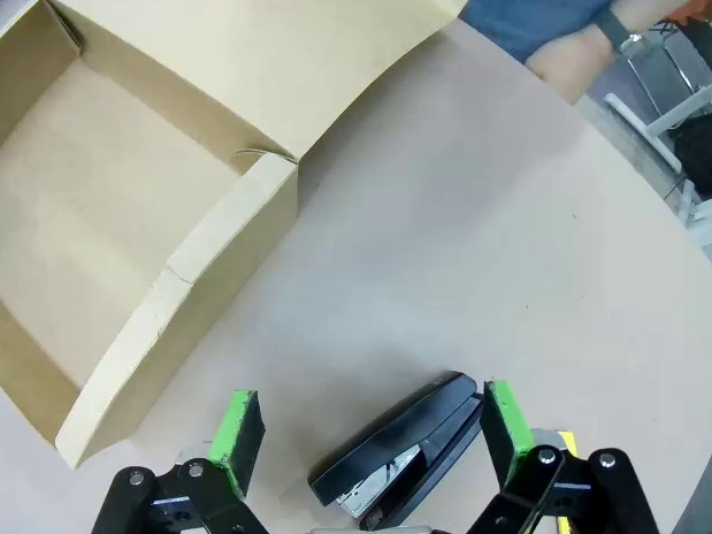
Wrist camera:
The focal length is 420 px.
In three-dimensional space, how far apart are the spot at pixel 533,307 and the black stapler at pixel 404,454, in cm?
Close to 14.0 centimeters.
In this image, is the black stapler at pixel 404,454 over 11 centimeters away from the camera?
yes
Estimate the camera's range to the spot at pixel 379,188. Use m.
Its depth is about 0.284 meters.
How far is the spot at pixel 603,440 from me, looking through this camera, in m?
0.273 meters, roughly.
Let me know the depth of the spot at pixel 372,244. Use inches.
It's about 10.9 inches away.
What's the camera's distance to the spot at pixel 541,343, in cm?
The camera is 28.0 centimeters from the spot at pixel 541,343.
